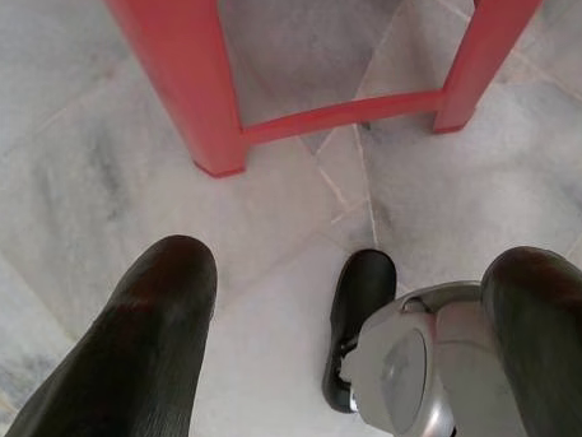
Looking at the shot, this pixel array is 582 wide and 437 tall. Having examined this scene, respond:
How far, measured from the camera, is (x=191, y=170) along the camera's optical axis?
63.9 centimetres

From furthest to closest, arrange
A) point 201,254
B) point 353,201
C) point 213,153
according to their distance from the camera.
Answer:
point 353,201 → point 213,153 → point 201,254

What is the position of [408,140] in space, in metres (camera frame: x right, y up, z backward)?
(0.145, 0.095, -0.637)

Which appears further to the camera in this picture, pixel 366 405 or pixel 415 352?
pixel 366 405

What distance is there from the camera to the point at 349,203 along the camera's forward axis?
2.080ft

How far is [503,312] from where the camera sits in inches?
3.67

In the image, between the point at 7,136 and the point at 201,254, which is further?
the point at 7,136

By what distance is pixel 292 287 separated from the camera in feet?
2.064

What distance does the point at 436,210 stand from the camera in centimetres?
63.1

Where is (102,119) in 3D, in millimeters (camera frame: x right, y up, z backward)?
(-229, 120, -647)

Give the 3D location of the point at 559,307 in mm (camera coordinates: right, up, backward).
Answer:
(41, -14, -76)

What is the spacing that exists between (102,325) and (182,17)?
235 millimetres

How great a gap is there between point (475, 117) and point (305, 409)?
416mm

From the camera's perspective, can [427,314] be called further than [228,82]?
No

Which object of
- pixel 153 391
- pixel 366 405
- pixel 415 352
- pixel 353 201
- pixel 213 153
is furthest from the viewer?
pixel 353 201

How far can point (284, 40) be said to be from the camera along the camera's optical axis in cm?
65.0

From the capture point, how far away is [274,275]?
24.83 inches

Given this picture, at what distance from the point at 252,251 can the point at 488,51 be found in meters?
0.348

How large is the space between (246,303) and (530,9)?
1.410ft

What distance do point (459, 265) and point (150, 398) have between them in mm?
608

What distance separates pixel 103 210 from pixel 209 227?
5.14 inches

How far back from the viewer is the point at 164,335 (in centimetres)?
7.0

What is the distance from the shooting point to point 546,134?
24.99 inches
